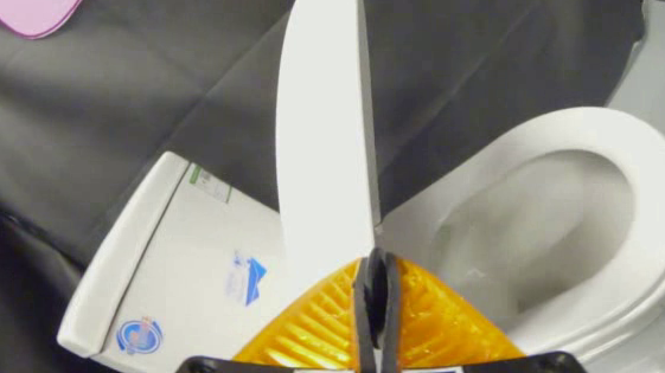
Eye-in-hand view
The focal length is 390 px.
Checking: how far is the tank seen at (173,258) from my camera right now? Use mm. In camera coordinates, the tank seen at (173,258) has a depth of 395 mm.
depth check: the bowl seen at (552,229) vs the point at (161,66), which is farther Ranking the bowl seen at (552,229) and the point at (161,66) by depth, the farther comes out as the point at (161,66).
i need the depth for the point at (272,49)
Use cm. From where the picture was taken, the point at (272,49) is about 62 cm away.
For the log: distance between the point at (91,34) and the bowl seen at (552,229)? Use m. The straight-line distance between the point at (91,34) and the bowl seen at (552,229) is 0.80 m.
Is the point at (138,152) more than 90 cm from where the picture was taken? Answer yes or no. No
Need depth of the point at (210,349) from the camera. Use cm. The point at (210,349) sits 35 cm from the camera.
